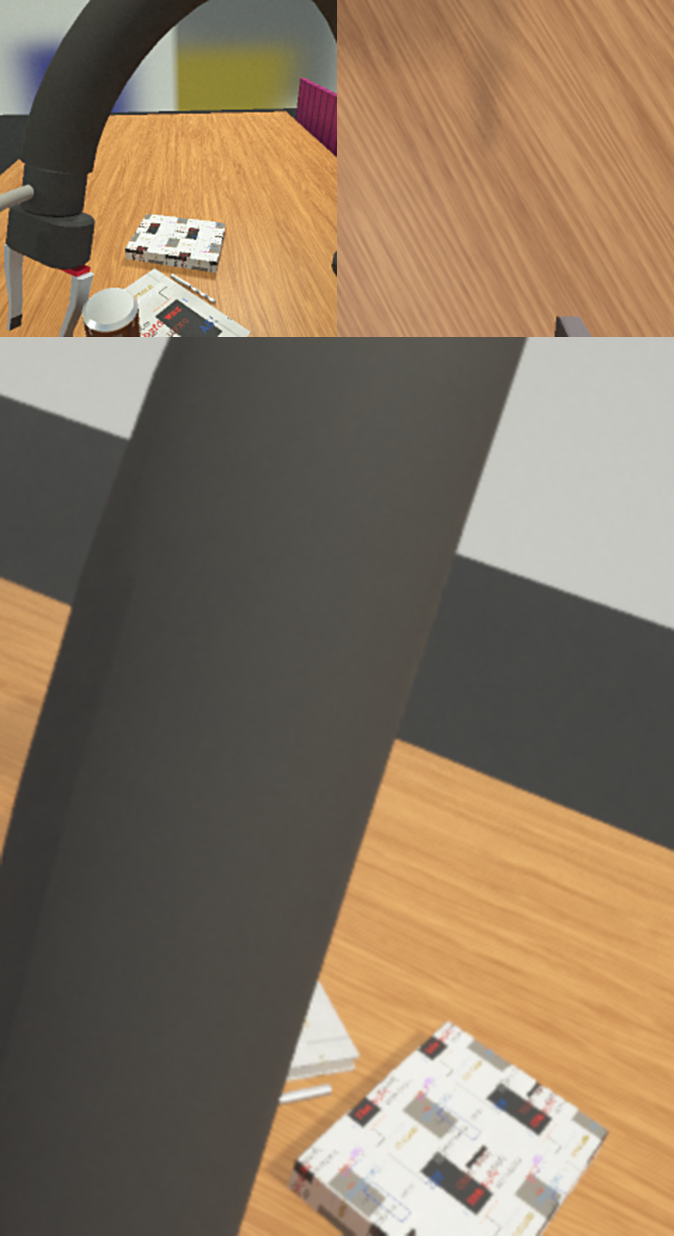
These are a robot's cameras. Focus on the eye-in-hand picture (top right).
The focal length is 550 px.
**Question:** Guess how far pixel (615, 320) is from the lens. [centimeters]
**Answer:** About 20.7 cm.

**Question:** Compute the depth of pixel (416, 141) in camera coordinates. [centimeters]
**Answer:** About 19.4 cm.

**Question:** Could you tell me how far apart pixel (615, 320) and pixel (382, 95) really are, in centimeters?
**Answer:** About 10.9 cm.

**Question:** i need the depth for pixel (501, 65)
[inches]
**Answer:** About 7.8 in.

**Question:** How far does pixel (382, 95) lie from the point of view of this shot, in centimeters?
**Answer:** About 19.1 cm.

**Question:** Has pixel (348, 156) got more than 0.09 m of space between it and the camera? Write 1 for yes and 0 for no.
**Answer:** 1

